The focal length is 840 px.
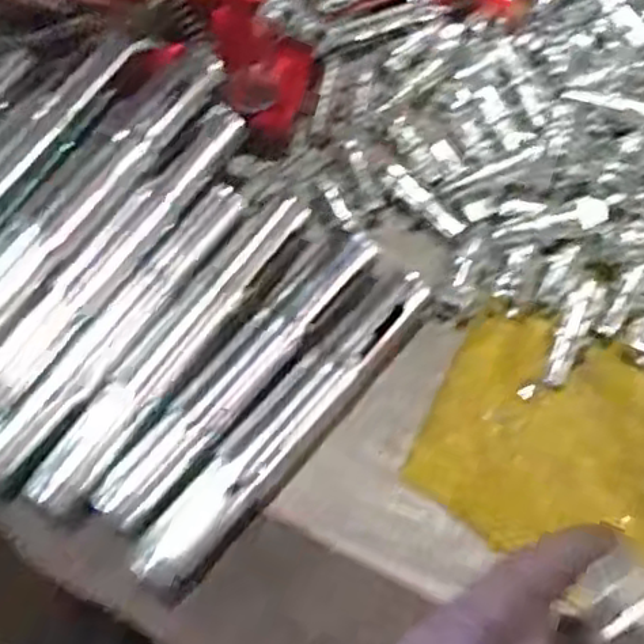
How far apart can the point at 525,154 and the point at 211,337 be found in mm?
186

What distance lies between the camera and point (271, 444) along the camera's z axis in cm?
37.6

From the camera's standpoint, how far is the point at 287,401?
385 millimetres

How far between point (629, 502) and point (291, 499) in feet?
0.50

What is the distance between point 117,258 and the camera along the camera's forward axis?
1.268 feet

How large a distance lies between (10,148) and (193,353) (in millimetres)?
126

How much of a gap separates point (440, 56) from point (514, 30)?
4.3 cm

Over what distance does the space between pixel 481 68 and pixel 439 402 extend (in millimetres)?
187

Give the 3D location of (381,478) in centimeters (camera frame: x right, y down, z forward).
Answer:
(2.6, 7.0, 38.9)

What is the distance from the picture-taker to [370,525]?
0.38 meters

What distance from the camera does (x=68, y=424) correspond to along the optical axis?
374 millimetres

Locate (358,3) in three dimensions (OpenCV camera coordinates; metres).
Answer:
(0.021, -0.189, 0.483)

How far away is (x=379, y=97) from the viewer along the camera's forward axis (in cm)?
46.1

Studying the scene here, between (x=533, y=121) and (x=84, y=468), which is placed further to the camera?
(x=533, y=121)

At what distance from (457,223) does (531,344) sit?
0.07 m

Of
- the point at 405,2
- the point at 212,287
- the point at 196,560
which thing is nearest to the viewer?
the point at 196,560

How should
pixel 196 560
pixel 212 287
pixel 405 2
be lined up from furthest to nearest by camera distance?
pixel 405 2
pixel 212 287
pixel 196 560

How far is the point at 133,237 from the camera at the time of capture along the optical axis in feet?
1.28

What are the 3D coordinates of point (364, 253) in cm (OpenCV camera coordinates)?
(2.1, -3.4, 41.4)

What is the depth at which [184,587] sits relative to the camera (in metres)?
0.37

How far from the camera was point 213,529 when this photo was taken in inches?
14.31

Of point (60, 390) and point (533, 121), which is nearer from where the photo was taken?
point (60, 390)
